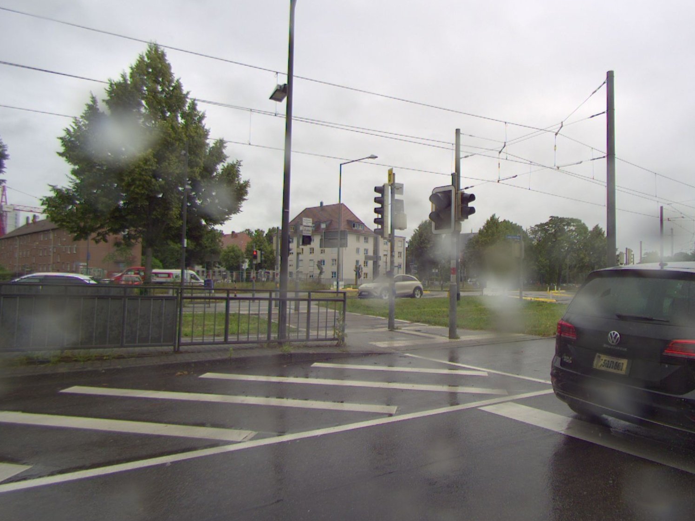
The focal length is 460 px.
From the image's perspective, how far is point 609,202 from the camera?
15847mm

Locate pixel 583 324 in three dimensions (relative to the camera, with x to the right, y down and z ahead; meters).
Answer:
(1.92, 0.50, 3.55)

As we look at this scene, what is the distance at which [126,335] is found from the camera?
6.88 m

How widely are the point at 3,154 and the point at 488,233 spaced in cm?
6279

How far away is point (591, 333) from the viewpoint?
342 cm

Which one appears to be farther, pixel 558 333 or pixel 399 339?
pixel 399 339

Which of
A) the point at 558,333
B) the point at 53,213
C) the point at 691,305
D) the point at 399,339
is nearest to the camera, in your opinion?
the point at 691,305

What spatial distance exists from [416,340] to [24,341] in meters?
6.19

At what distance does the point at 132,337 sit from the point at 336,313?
10.6ft

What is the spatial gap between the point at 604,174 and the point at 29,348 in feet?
56.3

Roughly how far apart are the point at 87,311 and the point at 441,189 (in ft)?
22.2

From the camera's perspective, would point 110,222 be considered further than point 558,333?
Yes

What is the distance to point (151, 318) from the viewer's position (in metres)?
7.08

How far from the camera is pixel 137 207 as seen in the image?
28.9m

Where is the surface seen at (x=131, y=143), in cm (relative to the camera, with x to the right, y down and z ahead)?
(-1220, -641, 2724)

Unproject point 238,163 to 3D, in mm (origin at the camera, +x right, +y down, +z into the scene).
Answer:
(-7182, -6292, 31482)

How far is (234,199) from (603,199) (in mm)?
22182

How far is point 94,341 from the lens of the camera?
22.0 ft

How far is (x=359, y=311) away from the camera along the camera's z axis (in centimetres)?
1670

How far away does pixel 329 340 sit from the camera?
859 cm

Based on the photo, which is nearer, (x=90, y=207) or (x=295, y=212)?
(x=295, y=212)

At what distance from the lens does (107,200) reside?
26.9m

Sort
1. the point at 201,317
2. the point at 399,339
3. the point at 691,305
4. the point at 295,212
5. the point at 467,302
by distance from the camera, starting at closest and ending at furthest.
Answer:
the point at 691,305, the point at 399,339, the point at 201,317, the point at 295,212, the point at 467,302
